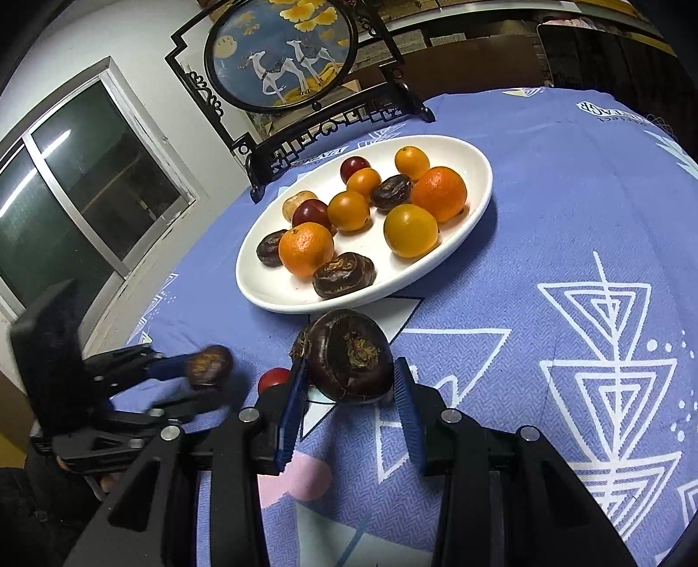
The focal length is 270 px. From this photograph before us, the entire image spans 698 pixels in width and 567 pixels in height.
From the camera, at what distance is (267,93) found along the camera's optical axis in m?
0.427

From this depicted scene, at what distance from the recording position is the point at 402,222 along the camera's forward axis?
0.170 m

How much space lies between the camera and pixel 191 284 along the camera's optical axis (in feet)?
1.227

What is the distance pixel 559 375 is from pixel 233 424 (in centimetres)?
14.1

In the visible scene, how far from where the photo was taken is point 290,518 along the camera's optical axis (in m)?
0.101

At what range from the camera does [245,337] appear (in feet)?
0.745

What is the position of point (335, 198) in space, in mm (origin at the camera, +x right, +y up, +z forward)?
(-12, 77, 237)

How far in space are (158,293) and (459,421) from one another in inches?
21.14

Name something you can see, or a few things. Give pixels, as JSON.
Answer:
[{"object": "window", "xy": [86, 181]}]

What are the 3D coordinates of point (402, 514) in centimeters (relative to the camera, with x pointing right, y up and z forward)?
(2.4, -10.4, 8.7)

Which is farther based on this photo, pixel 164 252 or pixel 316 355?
pixel 164 252

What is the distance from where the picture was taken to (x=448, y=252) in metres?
0.149

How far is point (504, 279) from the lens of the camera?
0.491 feet

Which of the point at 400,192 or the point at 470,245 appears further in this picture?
the point at 400,192

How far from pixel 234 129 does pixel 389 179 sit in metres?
1.507

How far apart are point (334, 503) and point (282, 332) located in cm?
13.6

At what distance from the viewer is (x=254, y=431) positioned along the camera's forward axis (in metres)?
0.069

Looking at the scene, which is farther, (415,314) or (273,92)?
(273,92)
